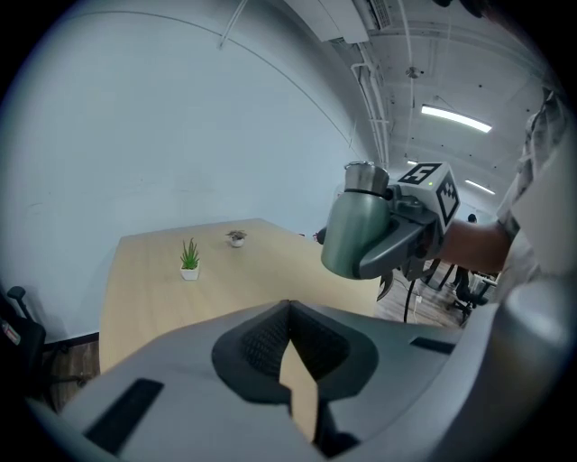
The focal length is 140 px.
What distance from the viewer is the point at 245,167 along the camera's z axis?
1.010 m

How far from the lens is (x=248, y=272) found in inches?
19.28

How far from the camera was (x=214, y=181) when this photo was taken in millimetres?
862

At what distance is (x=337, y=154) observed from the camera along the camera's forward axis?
84.16 inches

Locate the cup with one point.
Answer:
[353, 230]

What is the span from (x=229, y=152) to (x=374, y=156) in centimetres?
567.4

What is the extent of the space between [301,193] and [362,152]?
2905mm

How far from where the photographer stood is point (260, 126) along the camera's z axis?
958mm

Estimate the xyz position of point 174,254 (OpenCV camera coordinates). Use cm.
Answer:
(-47.9, 10.0, 48.0)

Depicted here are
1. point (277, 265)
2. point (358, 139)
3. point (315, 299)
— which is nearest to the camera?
point (315, 299)

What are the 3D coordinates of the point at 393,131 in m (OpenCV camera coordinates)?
(3.634, -3.425, 3.313)

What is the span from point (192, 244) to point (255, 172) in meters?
0.910

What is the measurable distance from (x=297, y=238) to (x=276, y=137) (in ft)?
3.148

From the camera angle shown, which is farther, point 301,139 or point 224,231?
point 301,139

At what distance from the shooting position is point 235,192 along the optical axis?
1.024m

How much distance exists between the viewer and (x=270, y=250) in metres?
0.688

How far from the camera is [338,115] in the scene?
5.805 ft

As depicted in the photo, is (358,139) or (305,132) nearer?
(305,132)
